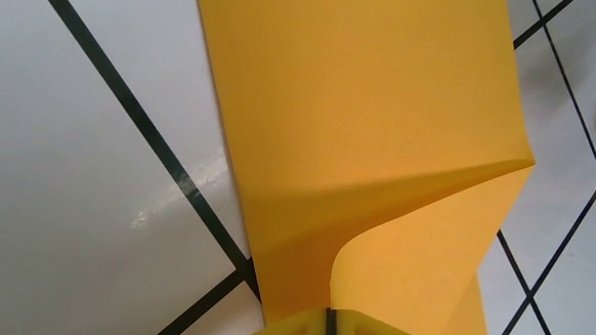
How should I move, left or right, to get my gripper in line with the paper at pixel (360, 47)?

right

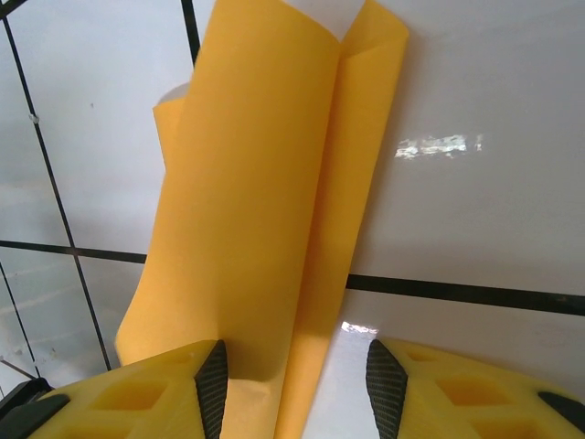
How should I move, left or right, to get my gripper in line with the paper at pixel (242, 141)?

left

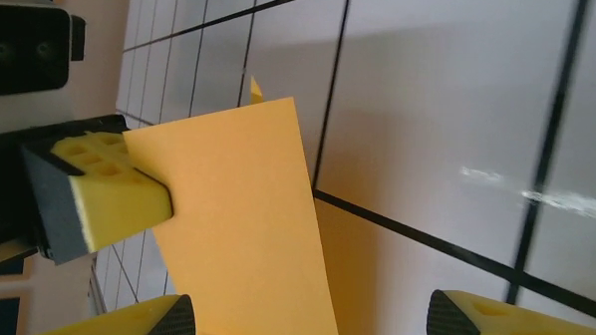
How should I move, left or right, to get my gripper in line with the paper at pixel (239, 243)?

left

